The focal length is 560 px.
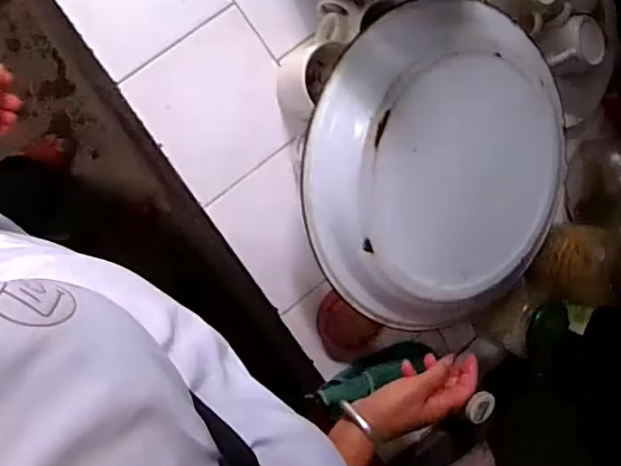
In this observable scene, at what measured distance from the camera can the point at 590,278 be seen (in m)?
0.627

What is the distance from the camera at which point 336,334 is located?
63.0 cm

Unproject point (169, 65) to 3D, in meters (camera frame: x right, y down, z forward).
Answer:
(-0.136, -0.163, 0.511)

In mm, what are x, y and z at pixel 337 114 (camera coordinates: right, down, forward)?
(26, -103, 489)

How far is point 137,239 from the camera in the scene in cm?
126.1

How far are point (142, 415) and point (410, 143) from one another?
37.1 centimetres

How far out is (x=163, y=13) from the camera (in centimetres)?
49.7

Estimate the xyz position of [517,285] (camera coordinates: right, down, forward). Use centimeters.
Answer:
(25.8, 7.4, 65.1)

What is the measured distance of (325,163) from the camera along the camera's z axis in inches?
19.60

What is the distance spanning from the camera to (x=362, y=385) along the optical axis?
0.619 metres

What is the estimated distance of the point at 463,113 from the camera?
0.515 meters

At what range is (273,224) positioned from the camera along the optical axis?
584 mm

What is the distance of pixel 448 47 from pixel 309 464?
1.275ft

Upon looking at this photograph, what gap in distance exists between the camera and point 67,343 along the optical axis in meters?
0.189
